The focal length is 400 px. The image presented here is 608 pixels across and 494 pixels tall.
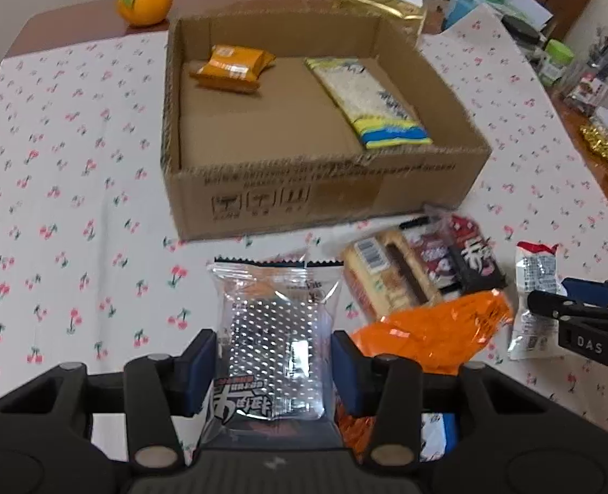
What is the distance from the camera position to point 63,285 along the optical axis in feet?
0.862

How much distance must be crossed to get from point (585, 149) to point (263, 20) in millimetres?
476

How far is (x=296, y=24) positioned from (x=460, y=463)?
0.456 metres

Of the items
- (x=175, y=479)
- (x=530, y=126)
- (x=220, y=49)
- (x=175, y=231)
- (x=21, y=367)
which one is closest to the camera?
(x=175, y=479)

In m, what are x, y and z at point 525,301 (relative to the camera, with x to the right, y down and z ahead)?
(0.171, 0.042, 0.274)

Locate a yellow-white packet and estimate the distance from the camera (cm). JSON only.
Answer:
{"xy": [368, 105], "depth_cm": 37.0}

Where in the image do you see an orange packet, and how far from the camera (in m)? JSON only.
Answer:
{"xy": [233, 67], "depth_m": 0.365}

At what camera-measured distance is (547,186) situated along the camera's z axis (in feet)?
1.320

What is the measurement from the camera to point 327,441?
0.393 ft

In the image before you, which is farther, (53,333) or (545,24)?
(545,24)

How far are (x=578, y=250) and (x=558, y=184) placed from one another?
0.094 meters

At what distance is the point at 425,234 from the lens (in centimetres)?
33.2

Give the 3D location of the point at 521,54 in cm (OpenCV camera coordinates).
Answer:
(33.3, -28.6, 49.1)

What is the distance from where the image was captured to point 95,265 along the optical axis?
27.6 centimetres

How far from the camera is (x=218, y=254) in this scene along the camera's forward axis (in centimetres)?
29.7

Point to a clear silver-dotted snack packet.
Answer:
[274, 340]

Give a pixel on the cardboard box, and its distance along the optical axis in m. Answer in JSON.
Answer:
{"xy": [322, 200], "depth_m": 0.293}

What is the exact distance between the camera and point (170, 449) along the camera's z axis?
61 mm

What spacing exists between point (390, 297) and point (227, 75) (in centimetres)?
25.6

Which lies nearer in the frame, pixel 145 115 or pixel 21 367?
pixel 21 367

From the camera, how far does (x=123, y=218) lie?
30.2cm
